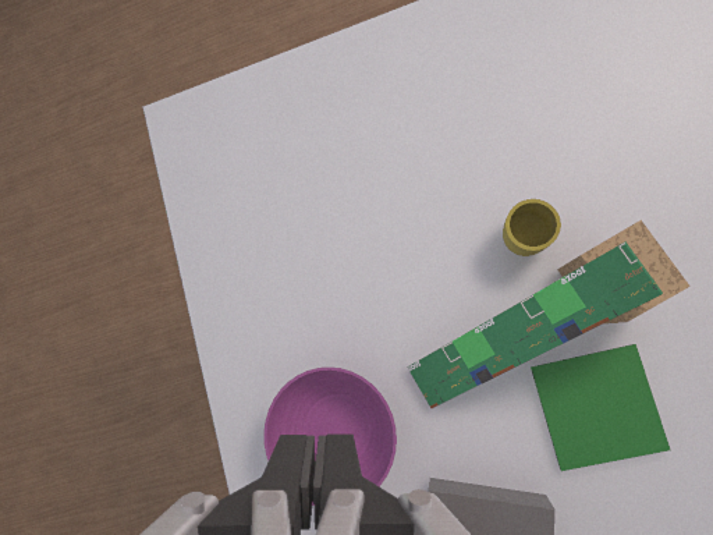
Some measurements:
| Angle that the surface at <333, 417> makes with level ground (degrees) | 0 |
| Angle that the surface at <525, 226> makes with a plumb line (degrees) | 90 |
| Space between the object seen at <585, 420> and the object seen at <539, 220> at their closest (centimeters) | 10.4 |
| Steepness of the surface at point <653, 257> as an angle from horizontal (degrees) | 0 |
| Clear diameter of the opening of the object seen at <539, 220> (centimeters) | 4.1 |
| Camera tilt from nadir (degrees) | 13 |
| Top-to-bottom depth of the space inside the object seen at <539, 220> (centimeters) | 3.7 |
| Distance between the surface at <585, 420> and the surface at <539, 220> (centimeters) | 19.2 |
